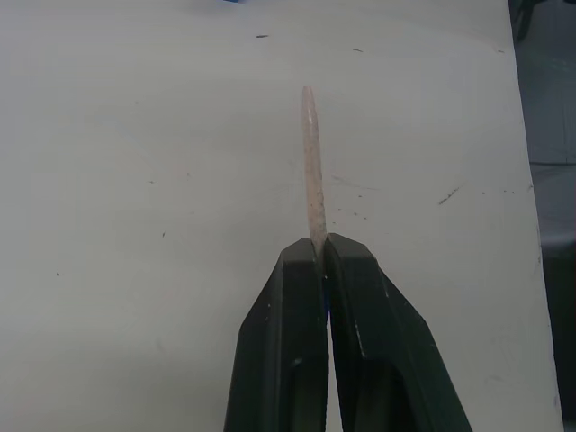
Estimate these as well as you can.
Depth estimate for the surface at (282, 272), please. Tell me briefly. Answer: Its depth is about 0.074 m.
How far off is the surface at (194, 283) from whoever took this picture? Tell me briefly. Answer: Depth: 0.145 m.
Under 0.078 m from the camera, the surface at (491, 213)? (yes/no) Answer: No
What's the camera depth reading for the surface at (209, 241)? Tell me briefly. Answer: It's roughly 0.154 m from the lens.
